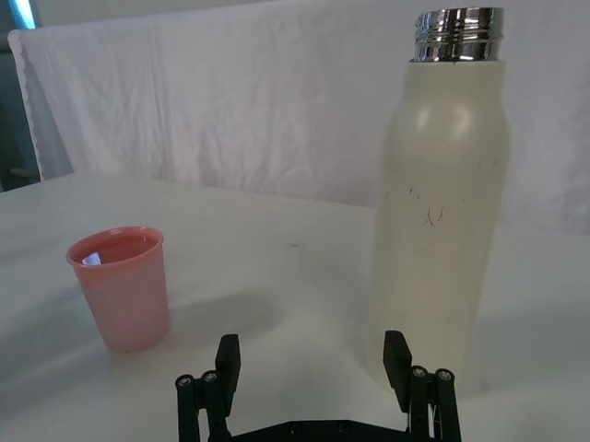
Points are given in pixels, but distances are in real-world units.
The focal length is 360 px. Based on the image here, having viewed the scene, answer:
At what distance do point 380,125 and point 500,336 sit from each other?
0.379m

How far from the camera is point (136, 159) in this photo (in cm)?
82.5

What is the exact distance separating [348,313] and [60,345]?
0.246m

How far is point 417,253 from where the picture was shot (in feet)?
0.643

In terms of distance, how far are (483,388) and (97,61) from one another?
89.4 cm

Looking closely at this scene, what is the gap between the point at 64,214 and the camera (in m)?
0.585

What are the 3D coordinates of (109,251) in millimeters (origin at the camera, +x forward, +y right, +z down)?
(298, -156, 21)

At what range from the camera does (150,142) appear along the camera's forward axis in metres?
0.788

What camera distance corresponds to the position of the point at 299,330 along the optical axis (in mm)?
307

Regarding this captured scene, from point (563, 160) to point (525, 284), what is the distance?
0.805 feet

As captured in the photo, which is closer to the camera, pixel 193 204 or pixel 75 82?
pixel 193 204

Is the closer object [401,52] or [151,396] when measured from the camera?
[151,396]

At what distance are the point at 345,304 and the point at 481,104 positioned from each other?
0.217 metres

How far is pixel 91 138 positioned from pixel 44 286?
59.6 cm

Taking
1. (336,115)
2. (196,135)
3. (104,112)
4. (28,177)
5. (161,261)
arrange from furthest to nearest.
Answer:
(28,177) > (104,112) > (196,135) > (336,115) > (161,261)

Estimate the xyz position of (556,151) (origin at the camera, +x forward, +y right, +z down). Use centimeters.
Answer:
(49.3, 35.4, -10.3)

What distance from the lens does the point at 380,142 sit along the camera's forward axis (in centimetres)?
58.4

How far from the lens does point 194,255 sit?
1.436 ft

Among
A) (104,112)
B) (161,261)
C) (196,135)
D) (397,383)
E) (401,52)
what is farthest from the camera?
(104,112)

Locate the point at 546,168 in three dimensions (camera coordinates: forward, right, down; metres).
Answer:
(0.505, 0.348, -0.081)

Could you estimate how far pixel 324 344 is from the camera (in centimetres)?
29.0

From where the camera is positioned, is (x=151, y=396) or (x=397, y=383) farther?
(x=151, y=396)

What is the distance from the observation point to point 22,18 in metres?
1.094
